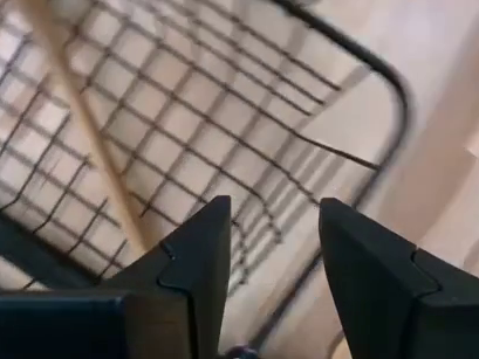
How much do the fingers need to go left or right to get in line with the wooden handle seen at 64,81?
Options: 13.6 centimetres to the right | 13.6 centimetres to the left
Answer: 13.6 centimetres to the left
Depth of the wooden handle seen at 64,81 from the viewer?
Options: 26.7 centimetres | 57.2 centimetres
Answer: 26.7 centimetres
